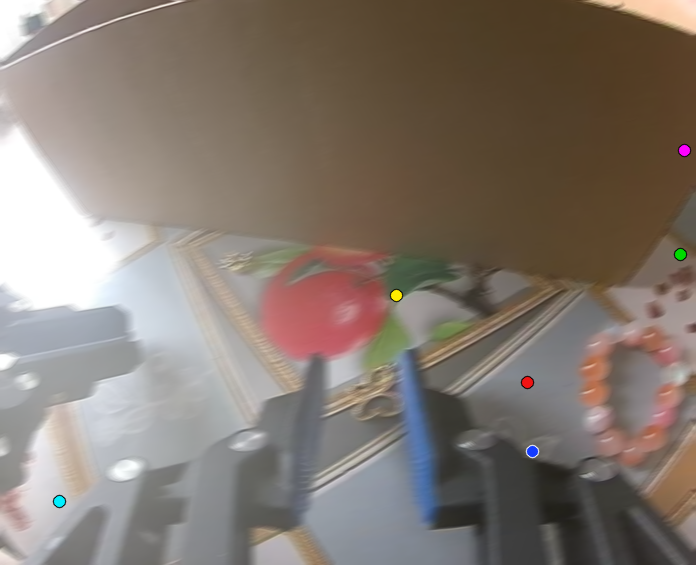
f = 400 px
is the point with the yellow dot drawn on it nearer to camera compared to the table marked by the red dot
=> no
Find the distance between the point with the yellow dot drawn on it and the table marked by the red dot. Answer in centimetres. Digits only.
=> 5.8
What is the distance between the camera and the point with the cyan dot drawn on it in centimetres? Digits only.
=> 11.4
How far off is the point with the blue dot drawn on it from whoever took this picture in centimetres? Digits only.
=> 11.1
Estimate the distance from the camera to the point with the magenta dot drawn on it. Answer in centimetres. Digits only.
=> 7.7
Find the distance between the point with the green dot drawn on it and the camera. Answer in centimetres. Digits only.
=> 13.7
